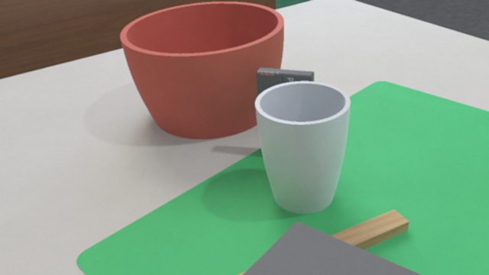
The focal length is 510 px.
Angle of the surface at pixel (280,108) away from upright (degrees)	3
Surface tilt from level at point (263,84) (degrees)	90
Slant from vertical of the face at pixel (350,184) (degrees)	90
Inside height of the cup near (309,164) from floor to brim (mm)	61
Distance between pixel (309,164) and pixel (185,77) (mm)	118
